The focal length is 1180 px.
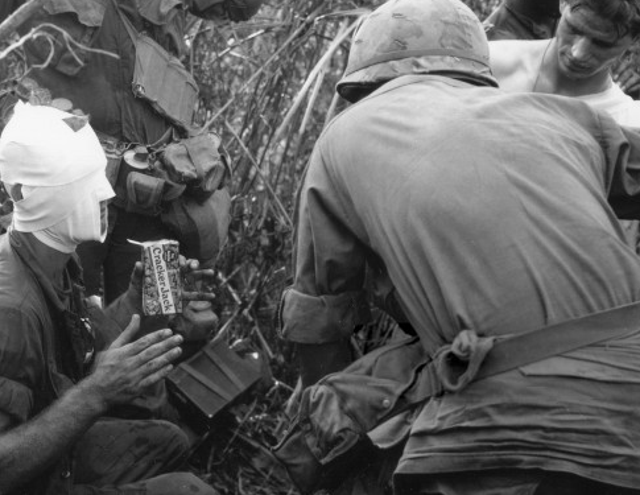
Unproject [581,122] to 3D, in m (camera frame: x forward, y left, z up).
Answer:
(2.75, -0.60, 0.29)

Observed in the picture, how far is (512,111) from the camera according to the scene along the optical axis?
262cm

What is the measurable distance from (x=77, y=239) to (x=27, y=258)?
0.47 feet

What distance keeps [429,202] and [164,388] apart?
1.52 metres

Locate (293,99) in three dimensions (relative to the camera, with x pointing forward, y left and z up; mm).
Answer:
(4933, 111, 620)

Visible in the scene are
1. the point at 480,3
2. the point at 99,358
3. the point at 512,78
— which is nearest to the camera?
the point at 99,358

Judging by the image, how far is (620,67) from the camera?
4.98m

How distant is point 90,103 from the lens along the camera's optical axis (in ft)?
12.3

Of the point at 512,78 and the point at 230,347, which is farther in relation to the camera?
the point at 230,347

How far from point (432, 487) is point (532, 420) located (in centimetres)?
27

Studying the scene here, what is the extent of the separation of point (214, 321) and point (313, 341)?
842mm

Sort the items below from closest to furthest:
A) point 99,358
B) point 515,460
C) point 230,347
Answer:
point 515,460, point 99,358, point 230,347

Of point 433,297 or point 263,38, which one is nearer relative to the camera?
point 433,297

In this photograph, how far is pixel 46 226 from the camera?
9.87 feet

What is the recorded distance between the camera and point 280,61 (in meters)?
4.88

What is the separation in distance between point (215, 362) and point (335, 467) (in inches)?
50.6

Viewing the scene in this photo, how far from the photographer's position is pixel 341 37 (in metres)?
4.54

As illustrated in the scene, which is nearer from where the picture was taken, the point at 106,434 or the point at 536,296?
the point at 536,296

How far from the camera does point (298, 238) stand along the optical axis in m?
2.85

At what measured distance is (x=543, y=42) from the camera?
143 inches

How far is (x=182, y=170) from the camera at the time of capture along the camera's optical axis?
373 cm

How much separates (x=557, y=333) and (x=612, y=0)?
3.79 ft

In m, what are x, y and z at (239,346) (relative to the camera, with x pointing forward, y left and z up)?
(4.64, 0.32, -0.39)
